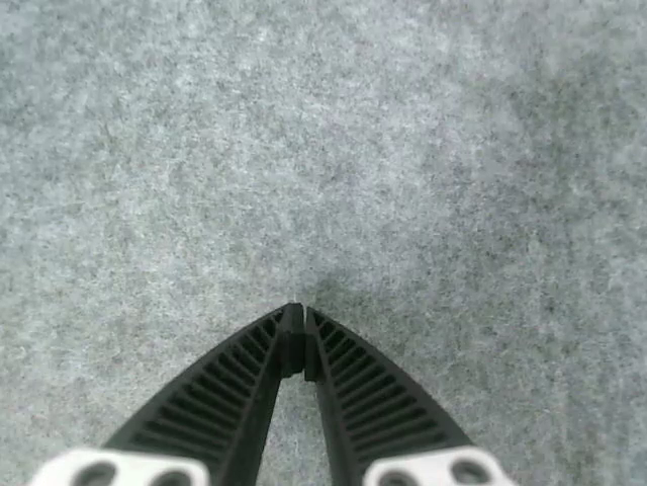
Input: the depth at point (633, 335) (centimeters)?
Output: Approx. 13.8 centimeters.
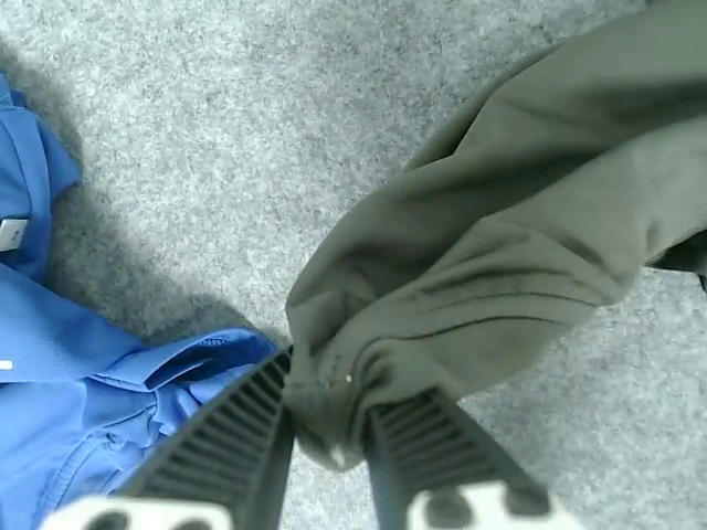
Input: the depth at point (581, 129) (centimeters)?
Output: Approx. 15.7 centimeters.
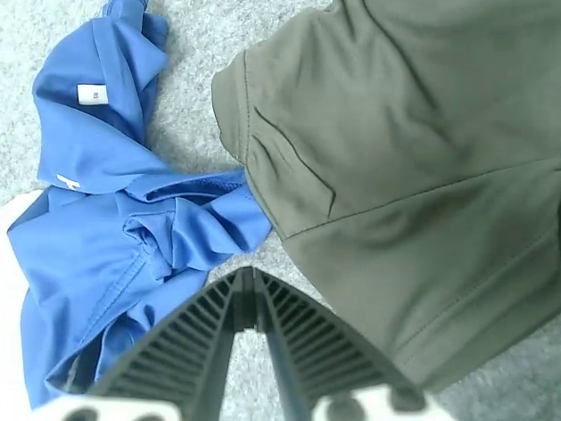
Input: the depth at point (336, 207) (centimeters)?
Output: Approx. 23.5 centimeters.
